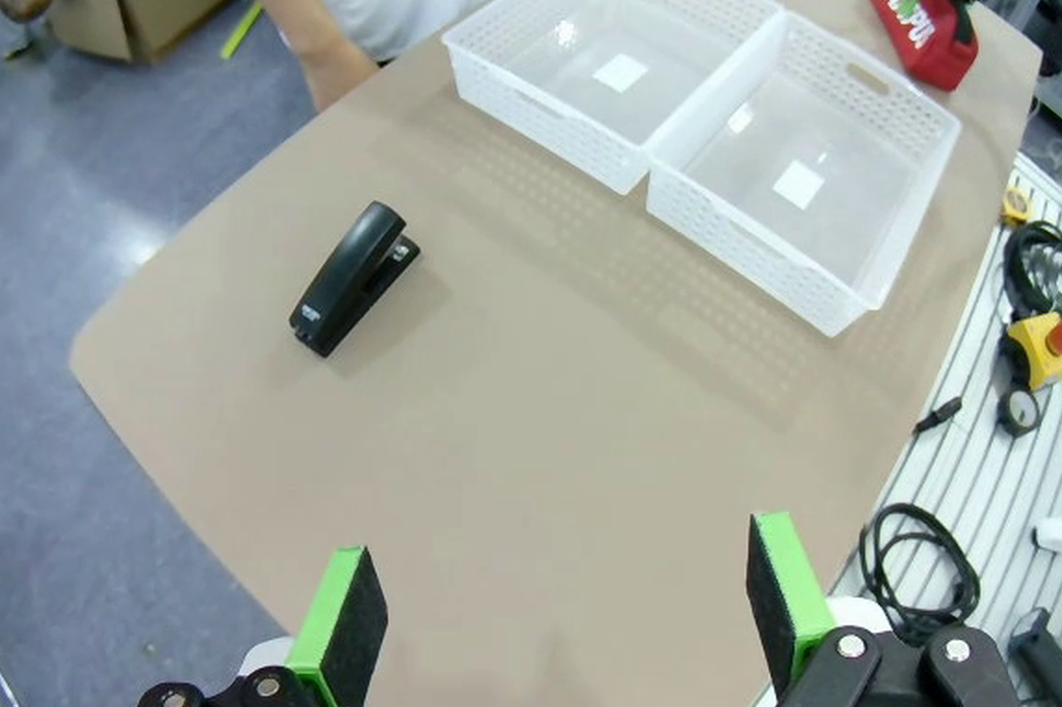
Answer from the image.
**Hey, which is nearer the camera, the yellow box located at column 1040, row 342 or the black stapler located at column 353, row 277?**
The black stapler.

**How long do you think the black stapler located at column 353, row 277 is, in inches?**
4.6 inches.

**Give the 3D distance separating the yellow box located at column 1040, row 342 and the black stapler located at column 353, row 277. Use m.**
0.742 meters.

